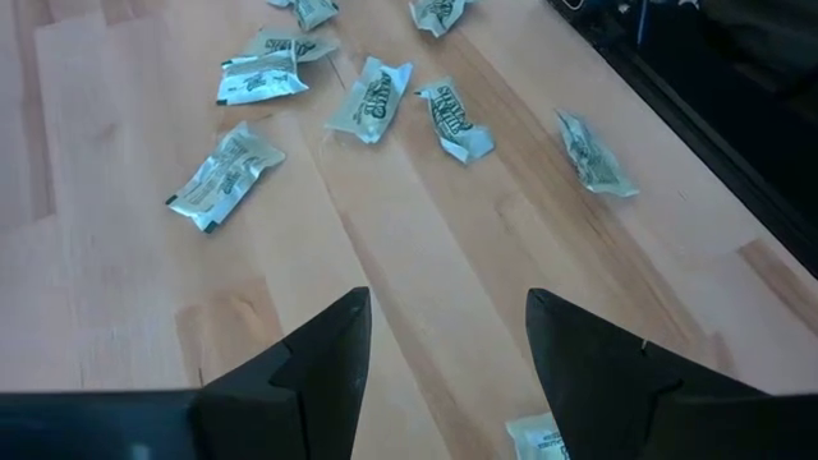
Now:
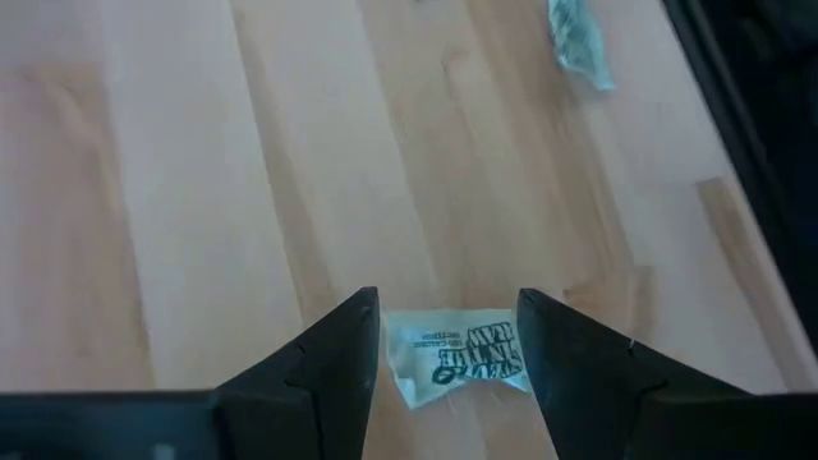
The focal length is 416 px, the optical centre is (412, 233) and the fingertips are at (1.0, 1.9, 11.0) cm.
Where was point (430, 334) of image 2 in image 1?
[549, 434]
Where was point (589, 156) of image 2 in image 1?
[635, 253]
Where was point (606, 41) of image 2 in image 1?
[619, 158]
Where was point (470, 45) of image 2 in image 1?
[513, 190]
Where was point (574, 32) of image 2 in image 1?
[591, 159]
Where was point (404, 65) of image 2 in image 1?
[468, 218]
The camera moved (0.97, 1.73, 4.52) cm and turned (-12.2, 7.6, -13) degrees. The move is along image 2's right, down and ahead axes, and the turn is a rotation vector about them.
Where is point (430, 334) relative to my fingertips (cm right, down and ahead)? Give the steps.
Match in image 1: (549, 434)
Lens distortion: small
Without the rotation = (549, 434) rotated by (12.2, -7.6, 13) degrees = (448, 347)
Parallax in x = 448 - 430 = 18 px
Pixels from centre = 448 - 412 = 36 px
Depth = (focal length × move right - pixels from centre × move ahead) / parallax = (416 × 0.97 - 36 × 4.52) / 18 = (403.52 - 162.72) / 18 = 240.8 / 18 = 13.4 cm
Right of the camera = (x - centre x) × depth / focal length = (430 - 412) × 13.4 / 416 = 0.6 cm
Down from the camera = (y - centre y) × depth / focal length = (334 - 233) × 13.4 / 416 = 3.3 cm
From the fingertips = (right, down, depth) - fingertips = (0.6, 3.3, 13.4) - (1.0, 1.9, 11.0) = (-0.4, 1.4, 2.4) cm
Between the fingers? no
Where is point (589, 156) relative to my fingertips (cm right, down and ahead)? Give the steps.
Match in image 1: (635, 253)
Lens distortion: small
Without the rotation = (635, 253) rotated by (12.2, -7.6, 13) degrees = (569, 207)
Parallax in y = 207 - 156 = 51 px
Pixels from centre = 207 - 233 = -26 px
Depth = (focal length × move down - pixels from centre × move ahead) / parallax = (416 × 1.73 - (-26) × 4.52) / 51 = (719.68 - (-117.52)) / 51 = 837.2 / 51 = 16.4 cm
Right of the camera = (x - centre x) × depth / focal length = (589 - 412) × 16.4 / 416 = 7.0 cm
Down from the camera = (y - centre y) × depth / focal length = (156 - 233) × 16.4 / 416 = -3.0 cm
From the fingertips = (right, down, depth) - fingertips = (7.0, -3.0, 16.4) - (1.0, 1.9, 11.0) = (6.0, -4.9, 5.4) cm
Between the fingers? no
